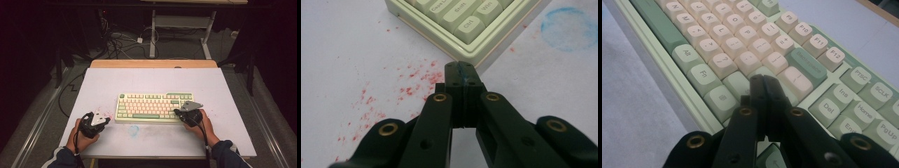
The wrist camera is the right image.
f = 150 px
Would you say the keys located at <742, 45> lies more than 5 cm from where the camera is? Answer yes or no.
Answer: Yes.
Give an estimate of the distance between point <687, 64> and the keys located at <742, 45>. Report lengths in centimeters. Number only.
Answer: 4.7
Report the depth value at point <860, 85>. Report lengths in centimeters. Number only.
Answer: 12.3
